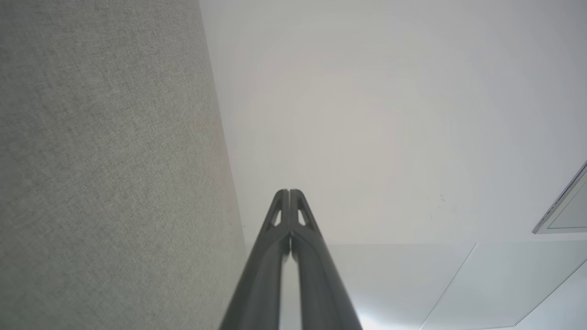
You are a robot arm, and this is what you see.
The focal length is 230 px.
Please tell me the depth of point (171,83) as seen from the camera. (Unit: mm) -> 238 millimetres
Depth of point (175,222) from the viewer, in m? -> 0.240 metres
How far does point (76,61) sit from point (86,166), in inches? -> 2.6 inches
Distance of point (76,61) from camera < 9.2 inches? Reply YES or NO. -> YES
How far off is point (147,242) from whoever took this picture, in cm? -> 19.9 centimetres
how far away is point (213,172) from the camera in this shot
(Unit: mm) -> 340 millimetres
